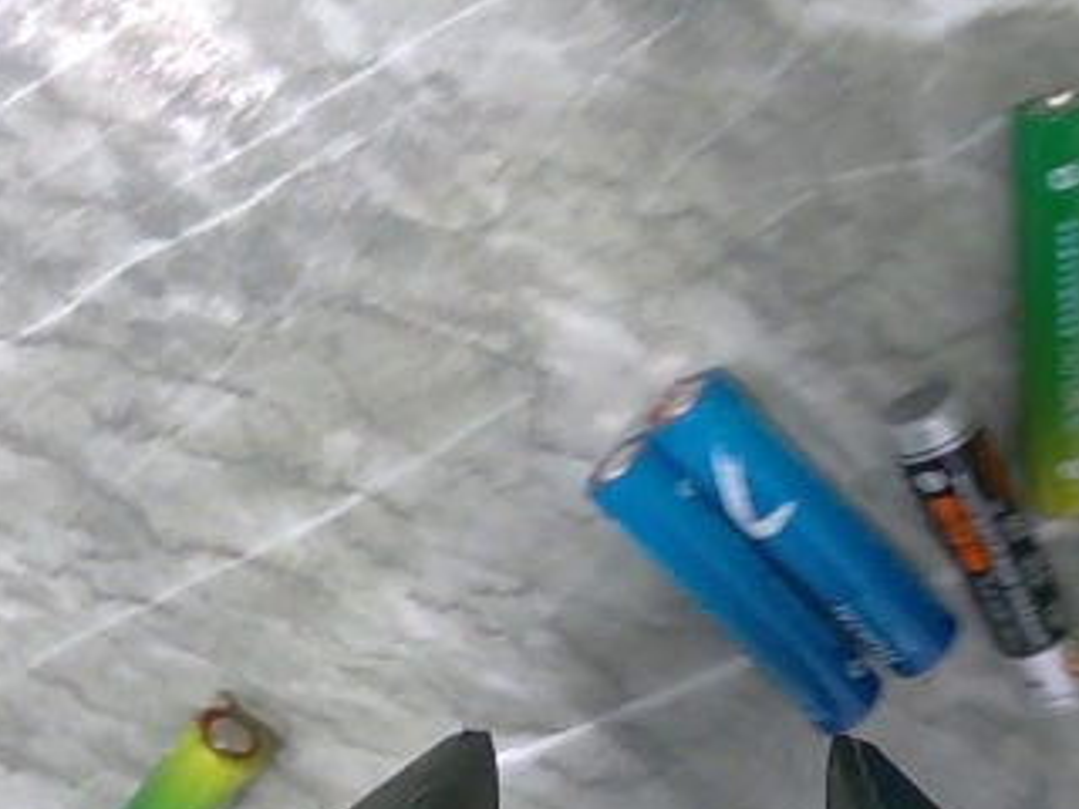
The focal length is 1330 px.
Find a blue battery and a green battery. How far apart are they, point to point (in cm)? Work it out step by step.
Blue battery: pixel (716, 429), depth ≈ 14.3 cm
Green battery: pixel (1060, 133), depth ≈ 12.5 cm
Difference in the image plane ≈ 4.1 cm
Depth difference = 14.3 - 12.5 = 1.8 cm
Total distance = sqrt(difference in the image plane^2 + depth difference^2) = sqrt(4.1^2 + 1.8^2) = 4.5 cm
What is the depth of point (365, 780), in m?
0.177
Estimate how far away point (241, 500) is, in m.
0.156
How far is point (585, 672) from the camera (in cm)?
16.7
